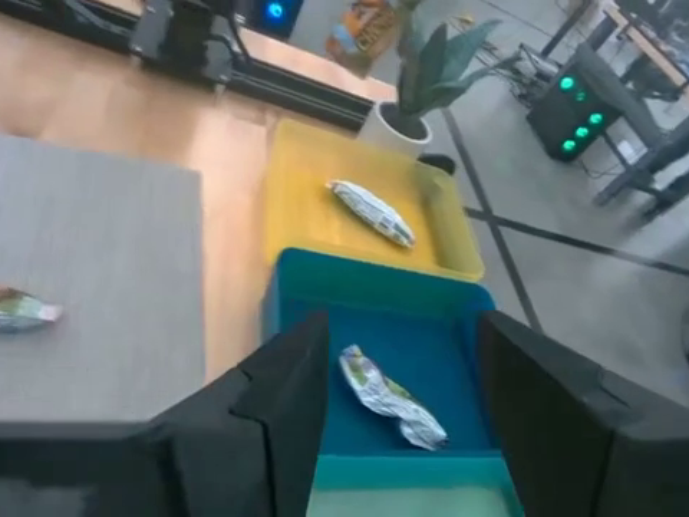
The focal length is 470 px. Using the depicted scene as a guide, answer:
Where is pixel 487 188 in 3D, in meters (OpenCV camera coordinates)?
(0.815, -0.398, 2.630)

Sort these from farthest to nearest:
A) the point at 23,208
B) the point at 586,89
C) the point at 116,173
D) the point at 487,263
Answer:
the point at 586,89
the point at 487,263
the point at 116,173
the point at 23,208

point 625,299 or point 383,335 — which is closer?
point 383,335

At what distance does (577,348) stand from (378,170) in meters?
1.868

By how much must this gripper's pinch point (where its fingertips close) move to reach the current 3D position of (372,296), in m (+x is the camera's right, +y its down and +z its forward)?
(0.019, 0.024, 0.399)

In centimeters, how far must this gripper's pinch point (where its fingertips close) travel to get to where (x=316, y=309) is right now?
38.4

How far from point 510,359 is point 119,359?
364 mm

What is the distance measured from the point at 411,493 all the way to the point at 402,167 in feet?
1.346

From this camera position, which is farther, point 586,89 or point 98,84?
point 586,89

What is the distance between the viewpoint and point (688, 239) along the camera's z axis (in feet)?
11.606

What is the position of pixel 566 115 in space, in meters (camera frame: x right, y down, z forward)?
(1.577, -1.016, 3.253)

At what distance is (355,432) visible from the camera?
16.70 inches

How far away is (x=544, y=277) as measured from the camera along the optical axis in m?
2.338

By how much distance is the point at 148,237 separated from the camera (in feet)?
1.488

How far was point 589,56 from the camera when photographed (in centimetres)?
332.2

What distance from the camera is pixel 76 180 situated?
456 mm

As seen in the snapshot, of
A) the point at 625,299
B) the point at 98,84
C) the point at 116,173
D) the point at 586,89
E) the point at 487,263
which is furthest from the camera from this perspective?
the point at 586,89

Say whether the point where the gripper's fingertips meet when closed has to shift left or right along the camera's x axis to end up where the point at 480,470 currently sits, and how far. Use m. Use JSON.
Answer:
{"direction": "right", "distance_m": 0.105}

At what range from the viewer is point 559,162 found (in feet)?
10.893

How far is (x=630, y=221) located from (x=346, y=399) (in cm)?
349.4

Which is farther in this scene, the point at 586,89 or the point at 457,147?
the point at 586,89

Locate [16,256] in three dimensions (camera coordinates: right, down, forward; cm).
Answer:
(-27.3, -0.2, 38.7)

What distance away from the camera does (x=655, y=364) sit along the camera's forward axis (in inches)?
90.95

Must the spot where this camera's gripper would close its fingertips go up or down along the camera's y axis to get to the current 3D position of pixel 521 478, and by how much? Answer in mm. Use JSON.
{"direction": "down", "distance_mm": 21}

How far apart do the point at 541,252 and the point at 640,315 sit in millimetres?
687

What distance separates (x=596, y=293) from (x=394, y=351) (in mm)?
2359

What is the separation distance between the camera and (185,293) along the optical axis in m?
0.436
